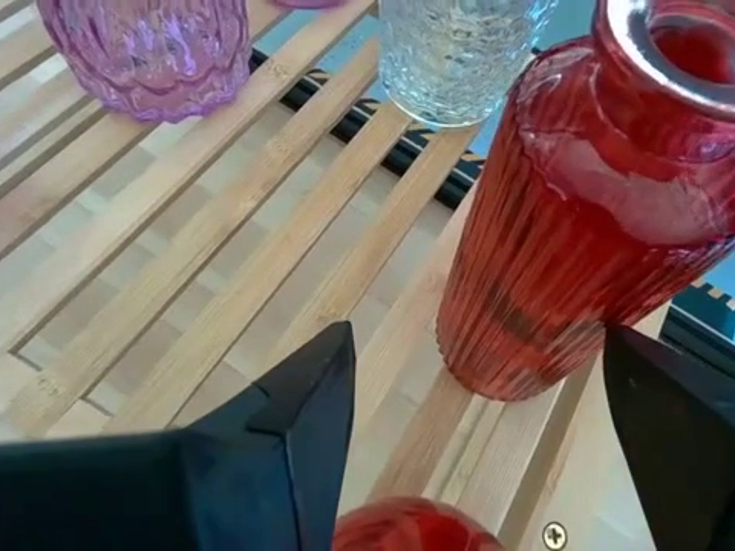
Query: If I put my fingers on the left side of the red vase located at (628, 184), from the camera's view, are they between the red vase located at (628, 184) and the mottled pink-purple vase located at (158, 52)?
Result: Yes
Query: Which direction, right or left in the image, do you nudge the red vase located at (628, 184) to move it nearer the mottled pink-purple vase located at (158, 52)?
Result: Left
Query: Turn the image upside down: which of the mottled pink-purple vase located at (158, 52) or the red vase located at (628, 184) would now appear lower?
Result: The mottled pink-purple vase
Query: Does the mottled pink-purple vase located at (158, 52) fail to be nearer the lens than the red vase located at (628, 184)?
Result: Yes
